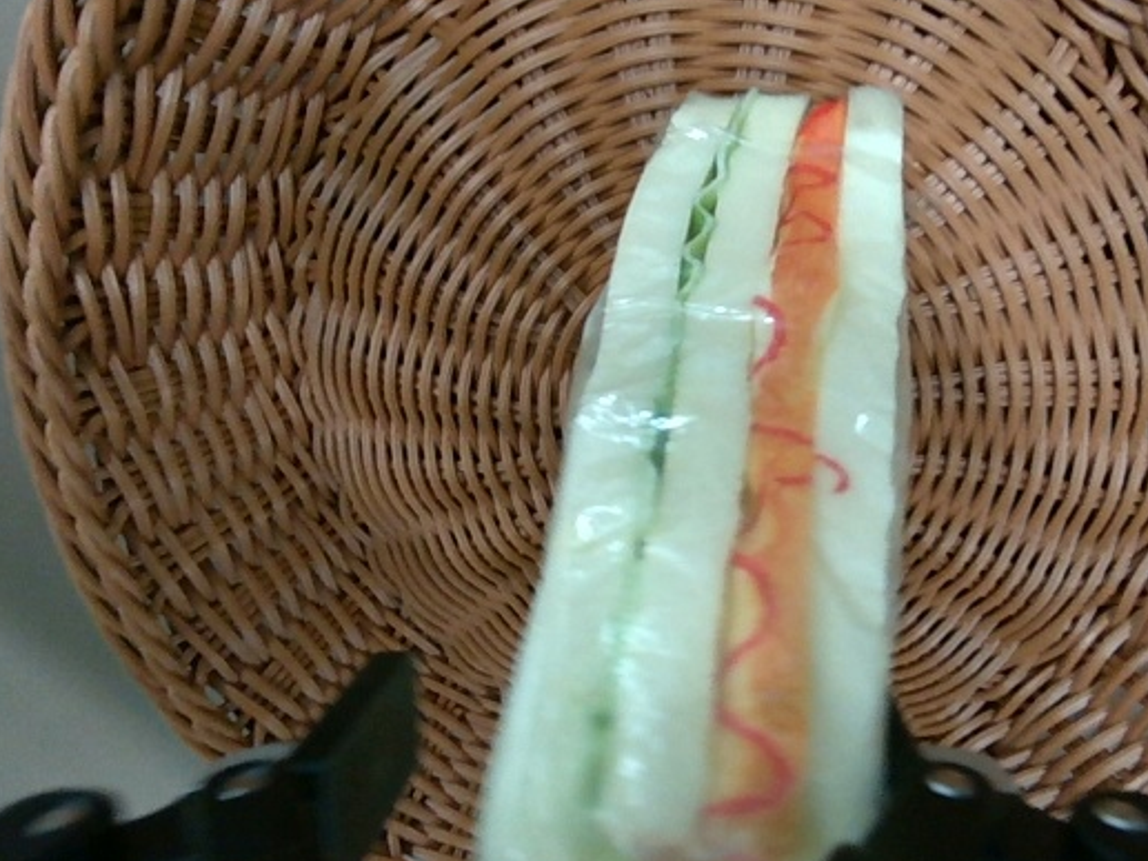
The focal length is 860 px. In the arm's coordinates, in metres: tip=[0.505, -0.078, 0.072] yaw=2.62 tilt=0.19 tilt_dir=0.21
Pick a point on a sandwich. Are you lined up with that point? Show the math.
Sandwich: at (722, 527)
Where the gripper would land: (677, 543)
Gap right in the image ≈ 0.020 m
Gap up in the image ≈ 0.045 m
Image right, in the arm's axes = (cos(yaw), sin(yaw)) = (cos(2.62), sin(2.62)) = (-0.867, 0.498)
Image up, in the arm's axes = (-sin(yaw), cos(yaw)) = (-0.498, -0.867)
Move = gap right × image right + gap up × image up = 0.020 × (-0.867, 0.498) + 0.045 × (-0.498, -0.867) = (-0.040, -0.029) m
New position = tip + move = (0.505, -0.078) + (-0.040, -0.029) = (0.465, -0.107) m
Length of the move = √((-0.040)² + (-0.029)²) = 0.049 m
Lined up (within 0.02 m)? 0.049 ≥ 0.02, so no
